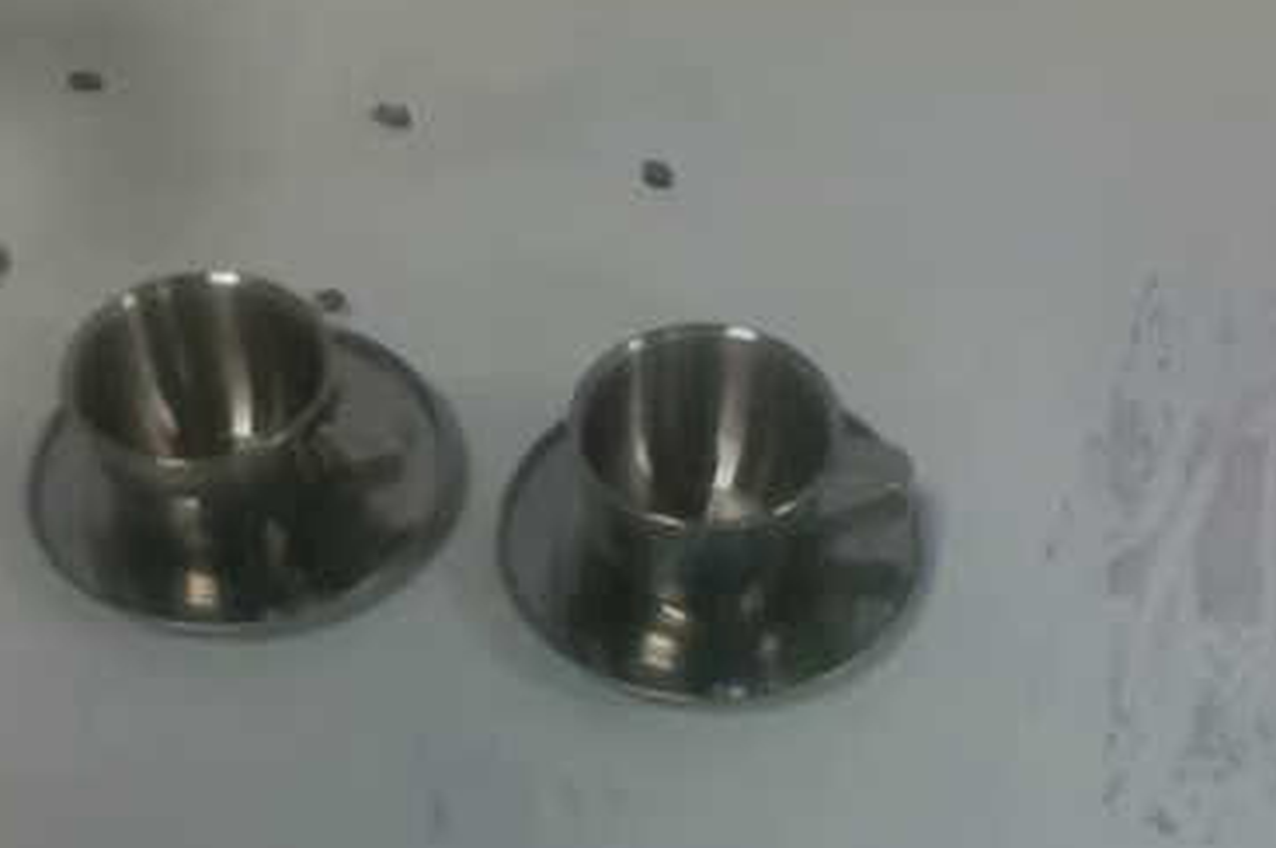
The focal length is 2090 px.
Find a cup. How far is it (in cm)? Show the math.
Position in the image: (717, 460)
Endpoints: (604, 357), (809, 561)
Apparent span = √((809 − 604)² + (561 − 357)²) = 289 px
Real span ≈ 6.1 cm
Depth = focal length × real span / apparent span = 2090 × 6.1 / 289 = 44.1 cm
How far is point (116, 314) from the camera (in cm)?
45.2
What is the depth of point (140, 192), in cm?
54.1
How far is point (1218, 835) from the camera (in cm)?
42.2
